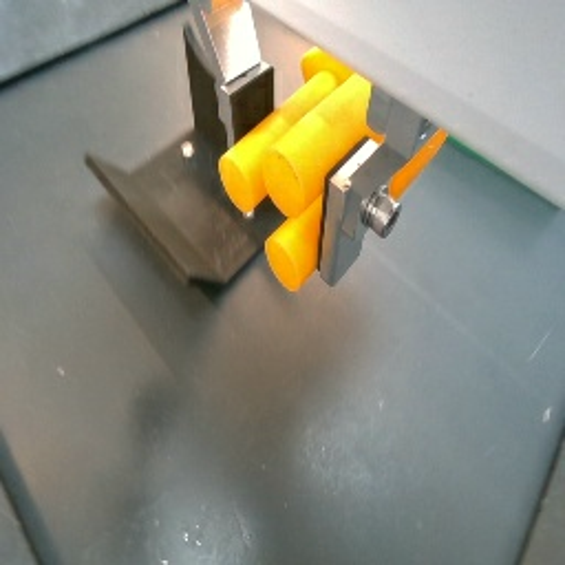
Less than 30 centimeters between the lens and pixel x=382, y=499? Yes or no?
Answer: Yes.
Give the 3D distance separating pixel x=45, y=56 and pixel x=230, y=65. Roughly is fine.
Answer: 32 centimeters.
How do pixel x=230, y=65 and pixel x=45, y=56 compare, which is closer to the camera?
Answer: Pixel x=230, y=65.
